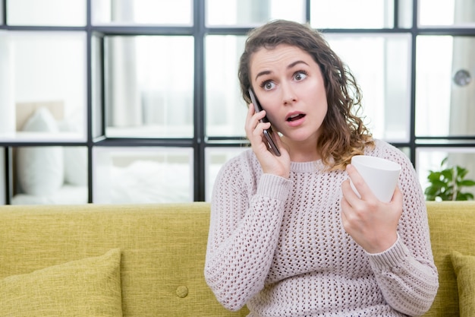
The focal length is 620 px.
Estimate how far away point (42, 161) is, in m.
2.336
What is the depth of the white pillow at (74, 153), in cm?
235.5
